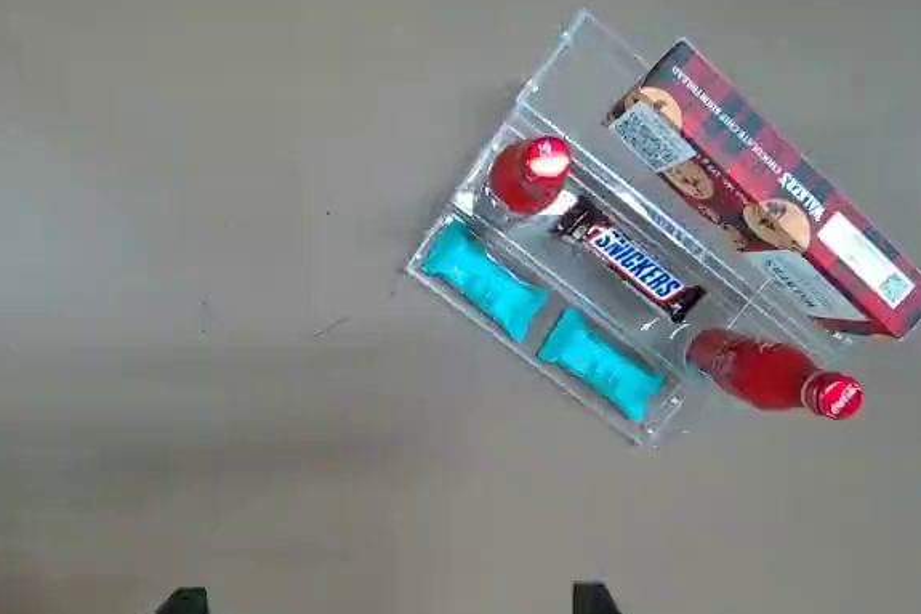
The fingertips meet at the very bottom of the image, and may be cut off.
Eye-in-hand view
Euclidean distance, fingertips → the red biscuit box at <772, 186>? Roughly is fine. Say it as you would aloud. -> Thirty-six centimetres
